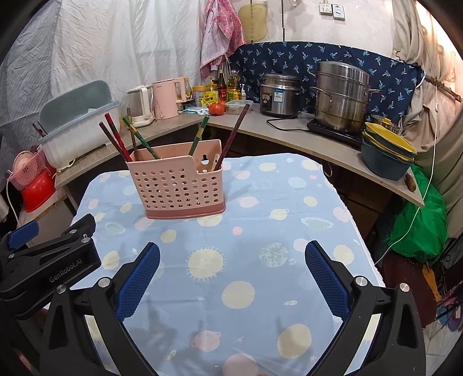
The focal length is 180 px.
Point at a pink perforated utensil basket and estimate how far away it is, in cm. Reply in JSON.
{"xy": [174, 188], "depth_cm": 33.5}
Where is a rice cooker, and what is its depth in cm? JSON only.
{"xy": [280, 90], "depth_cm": 83.4}
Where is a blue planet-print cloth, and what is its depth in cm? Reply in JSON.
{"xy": [232, 302], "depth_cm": 23.8}
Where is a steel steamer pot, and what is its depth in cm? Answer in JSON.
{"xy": [343, 90], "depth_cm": 55.1}
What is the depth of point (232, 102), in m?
1.00
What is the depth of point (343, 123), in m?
0.65
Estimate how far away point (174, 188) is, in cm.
33.5
